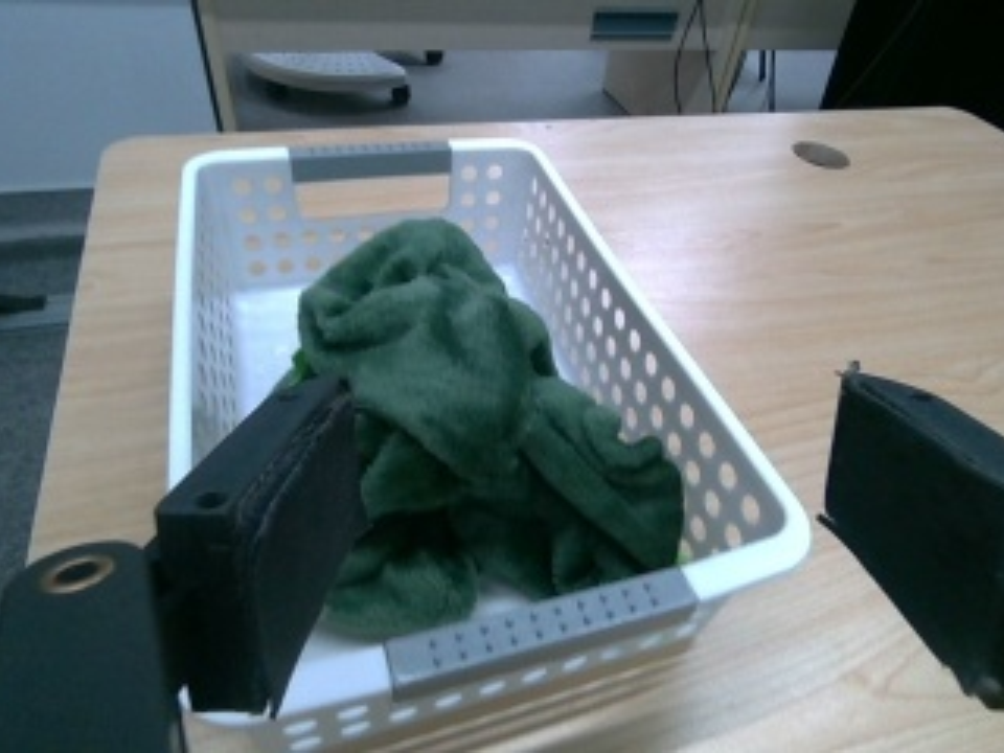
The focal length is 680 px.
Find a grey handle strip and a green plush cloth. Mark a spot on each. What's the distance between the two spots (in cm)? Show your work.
Grey handle strip: pixel (447, 657), depth ≈ 15.9 cm
Green plush cloth: pixel (512, 494), depth ≈ 23.8 cm
Difference in the image plane ≈ 2.9 cm
Depth difference = 23.8 - 15.9 = 7.9 cm
Distance = sqrt(difference in the image plane^2 + depth difference^2) = sqrt(2.9^2 + 7.9^2) = 8.4 cm
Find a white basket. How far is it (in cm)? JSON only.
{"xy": [258, 246], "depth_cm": 34.4}
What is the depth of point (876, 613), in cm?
26.5
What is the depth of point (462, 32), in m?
1.320
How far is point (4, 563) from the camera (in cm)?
86.4
